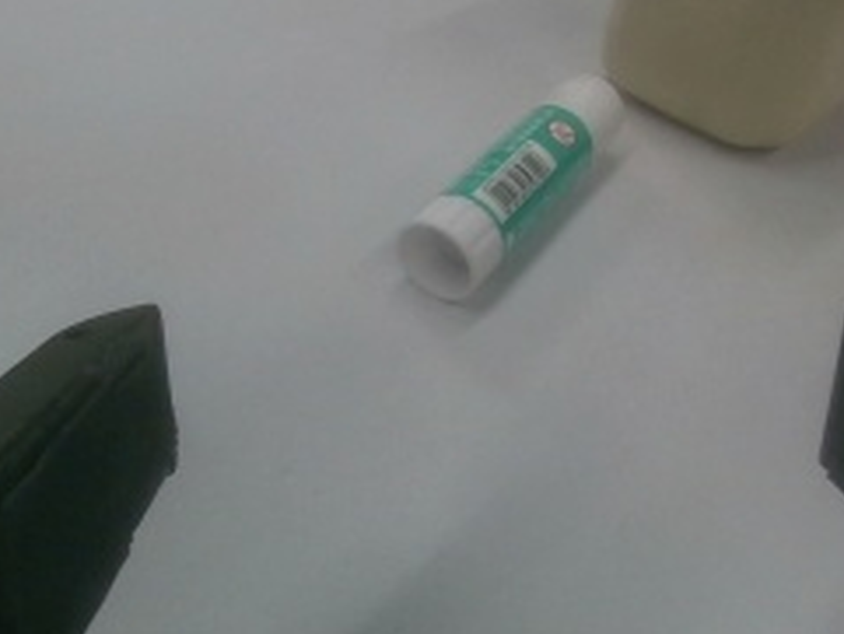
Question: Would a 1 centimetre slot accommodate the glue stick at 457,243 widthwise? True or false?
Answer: false

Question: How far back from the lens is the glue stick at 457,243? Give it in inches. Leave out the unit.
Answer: 8

